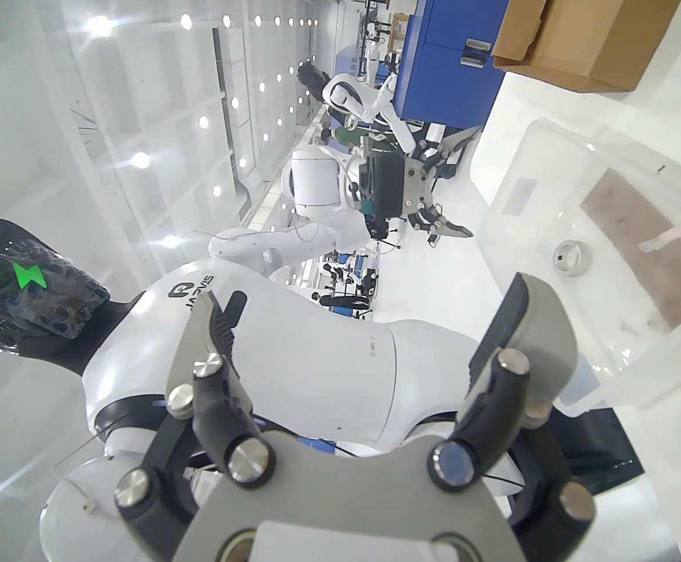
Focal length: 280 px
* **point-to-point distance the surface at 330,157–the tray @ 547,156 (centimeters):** 30.3
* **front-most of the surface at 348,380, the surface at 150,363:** surface at 150,363
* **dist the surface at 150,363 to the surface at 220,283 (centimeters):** 14.4
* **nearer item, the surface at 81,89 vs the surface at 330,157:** surface at 330,157
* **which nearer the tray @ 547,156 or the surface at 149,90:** tray @ 547,156
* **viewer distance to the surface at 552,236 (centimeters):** 40.0
